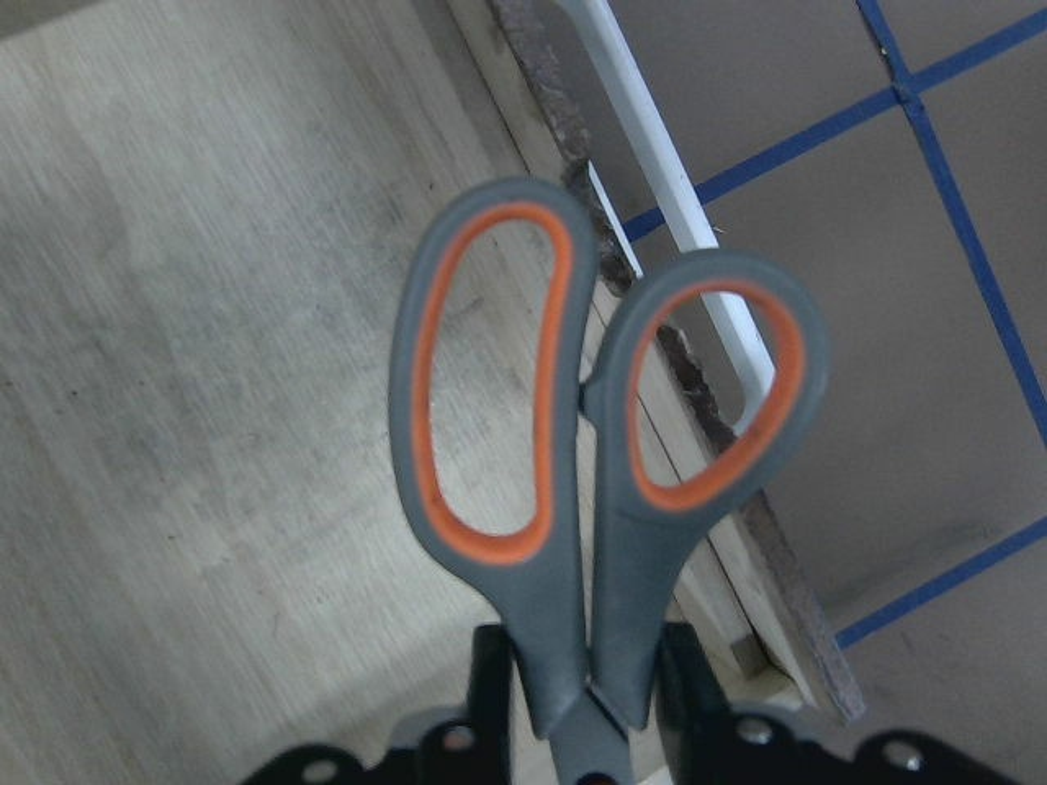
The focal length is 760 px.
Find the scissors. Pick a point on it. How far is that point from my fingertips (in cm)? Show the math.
Where the fingertips would meet: pixel (583, 668), depth ≈ 16.0 cm
Scissors: pixel (586, 690), depth ≈ 14.6 cm
Ahead = object depth - fingertip depth = 14.6 - 16.0 = -1.4 cm
Right of the fingertips ≈ 0.0 cm
Down from the fingertips ≈ -0.1 cm
Straight-line distance = sqrt(ahead^2 + right^2 + down^2) = sqrt((-1.4)^2 + 0.0^2 + (-0.1)^2) = 1.4 cm
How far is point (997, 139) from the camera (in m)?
0.38
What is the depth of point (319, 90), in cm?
24.6
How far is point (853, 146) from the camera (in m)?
0.38
